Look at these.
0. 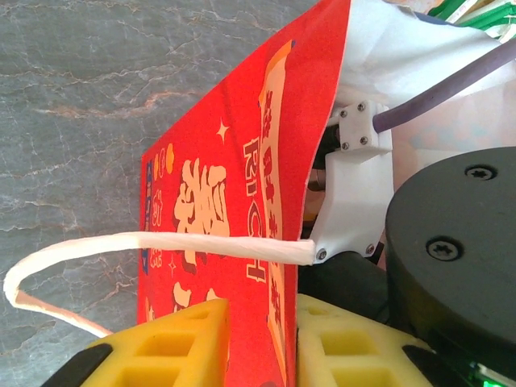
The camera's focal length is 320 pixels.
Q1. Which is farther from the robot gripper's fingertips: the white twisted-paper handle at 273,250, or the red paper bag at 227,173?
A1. the red paper bag

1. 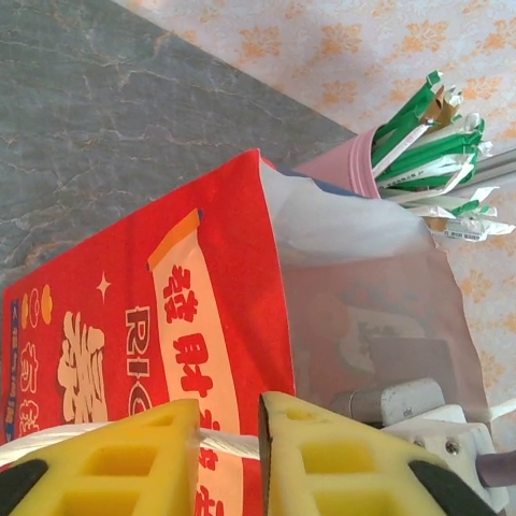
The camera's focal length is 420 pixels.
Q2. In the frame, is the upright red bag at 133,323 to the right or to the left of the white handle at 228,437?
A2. left

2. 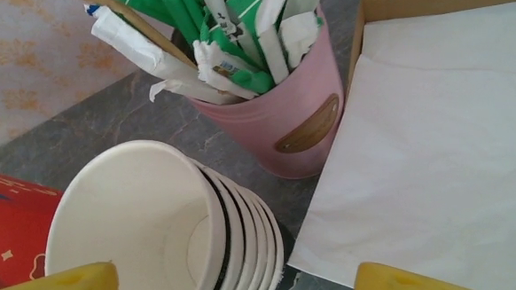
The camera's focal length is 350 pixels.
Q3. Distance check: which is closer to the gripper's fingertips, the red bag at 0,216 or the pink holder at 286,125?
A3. the pink holder

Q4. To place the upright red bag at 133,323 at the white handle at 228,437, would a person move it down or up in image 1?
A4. down

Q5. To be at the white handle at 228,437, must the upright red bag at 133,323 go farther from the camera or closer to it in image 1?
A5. closer

